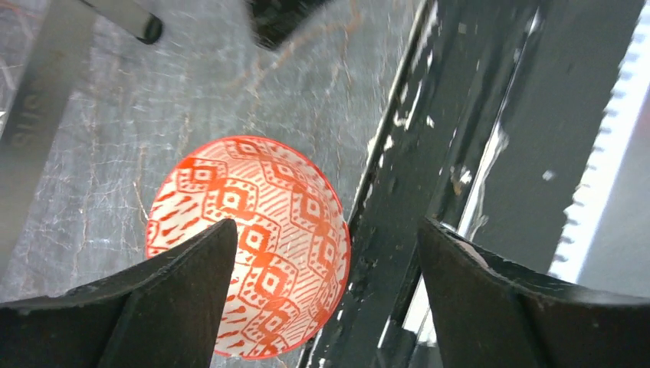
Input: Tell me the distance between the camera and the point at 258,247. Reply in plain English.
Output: The camera is separated from the point at 258,247 by 0.19m.
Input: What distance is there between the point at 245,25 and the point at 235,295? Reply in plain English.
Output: The point at 245,25 and the point at 235,295 are 0.19m apart.
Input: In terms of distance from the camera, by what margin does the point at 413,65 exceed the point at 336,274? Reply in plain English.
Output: Measured from the camera, the point at 413,65 sits behind the point at 336,274 by 0.05m.
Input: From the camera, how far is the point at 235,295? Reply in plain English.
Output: In this image, the depth of the point at 235,295 is roughly 0.19m.
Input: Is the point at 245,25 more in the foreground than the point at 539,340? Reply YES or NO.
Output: NO.
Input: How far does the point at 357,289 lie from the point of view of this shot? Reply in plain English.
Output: The point at 357,289 is at a depth of 0.21m.
